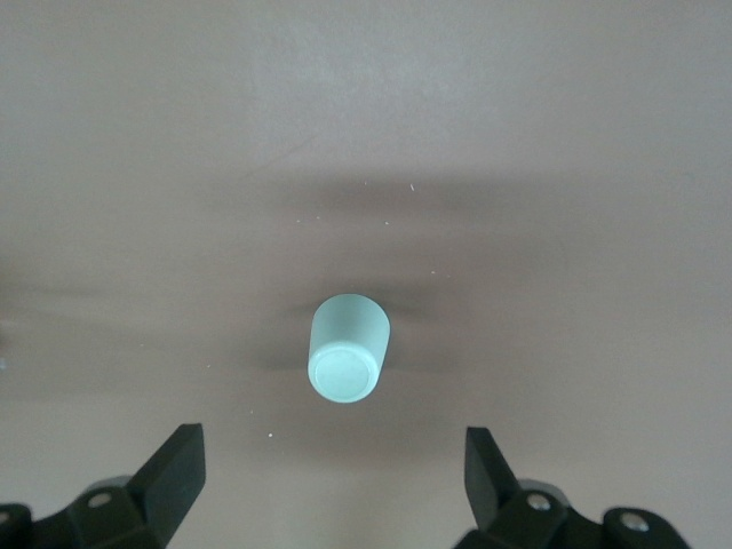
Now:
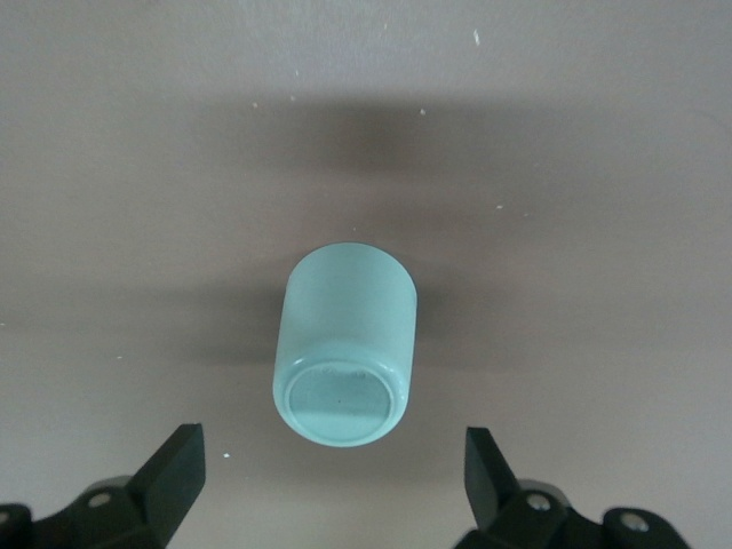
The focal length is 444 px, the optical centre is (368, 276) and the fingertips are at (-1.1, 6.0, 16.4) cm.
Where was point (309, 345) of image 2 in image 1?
[325, 344]
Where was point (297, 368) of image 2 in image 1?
[320, 356]
